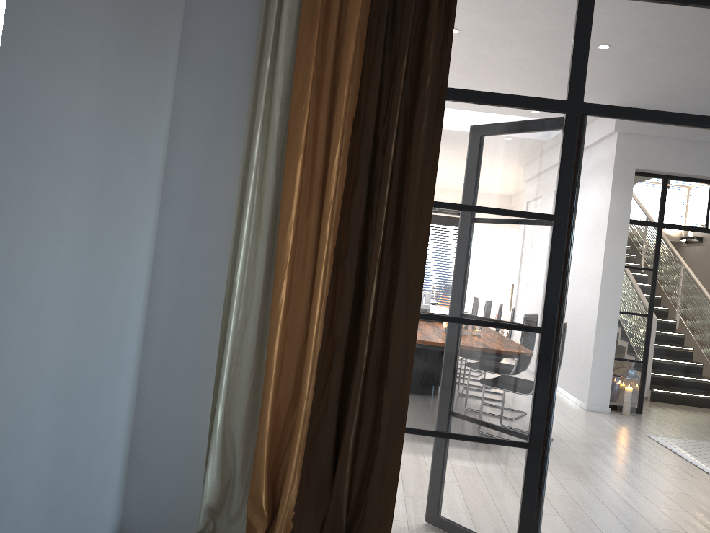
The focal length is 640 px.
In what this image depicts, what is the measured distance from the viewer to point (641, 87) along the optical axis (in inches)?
114

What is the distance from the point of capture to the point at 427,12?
258cm

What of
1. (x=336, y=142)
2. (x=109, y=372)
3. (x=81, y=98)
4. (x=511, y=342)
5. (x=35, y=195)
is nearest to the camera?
(x=35, y=195)

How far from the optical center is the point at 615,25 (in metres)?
2.89

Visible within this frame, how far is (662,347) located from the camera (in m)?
9.00

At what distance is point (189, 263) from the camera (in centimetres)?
273

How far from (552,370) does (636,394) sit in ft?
15.6

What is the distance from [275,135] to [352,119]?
325 millimetres

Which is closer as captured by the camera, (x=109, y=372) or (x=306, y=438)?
(x=109, y=372)

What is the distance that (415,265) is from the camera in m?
2.53

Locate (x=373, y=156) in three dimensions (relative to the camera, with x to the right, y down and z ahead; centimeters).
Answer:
(8, -45, 263)

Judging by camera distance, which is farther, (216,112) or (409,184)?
(216,112)

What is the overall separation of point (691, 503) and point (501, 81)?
10.3 feet

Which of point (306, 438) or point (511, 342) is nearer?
point (306, 438)

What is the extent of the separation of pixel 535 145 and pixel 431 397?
48.8 inches

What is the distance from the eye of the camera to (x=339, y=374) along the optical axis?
2.59m

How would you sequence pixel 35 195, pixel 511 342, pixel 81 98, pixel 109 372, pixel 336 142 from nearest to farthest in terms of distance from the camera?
pixel 35 195, pixel 81 98, pixel 109 372, pixel 336 142, pixel 511 342

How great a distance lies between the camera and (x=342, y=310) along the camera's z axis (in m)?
2.59

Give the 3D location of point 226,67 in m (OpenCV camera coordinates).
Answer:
(-0.55, -0.85, 2.72)

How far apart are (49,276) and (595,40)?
8.12ft

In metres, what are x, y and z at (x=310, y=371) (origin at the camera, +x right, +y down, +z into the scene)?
(-0.18, 0.42, 2.56)

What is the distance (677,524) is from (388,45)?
10.5 ft

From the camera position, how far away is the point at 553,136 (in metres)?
2.90
